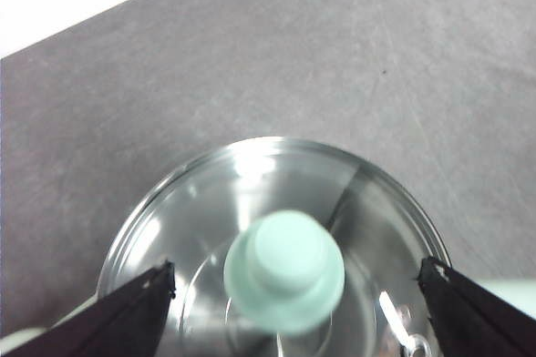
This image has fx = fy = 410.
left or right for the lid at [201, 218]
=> left
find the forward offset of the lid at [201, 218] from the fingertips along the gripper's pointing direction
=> 89 millimetres
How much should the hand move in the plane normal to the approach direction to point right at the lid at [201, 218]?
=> left by 52 millimetres, down by 27 millimetres
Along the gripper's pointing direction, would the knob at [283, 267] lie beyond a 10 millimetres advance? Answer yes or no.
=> yes
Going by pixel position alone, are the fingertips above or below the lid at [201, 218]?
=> below
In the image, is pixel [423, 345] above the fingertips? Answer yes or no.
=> no
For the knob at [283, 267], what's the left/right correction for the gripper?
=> left by 6 millimetres
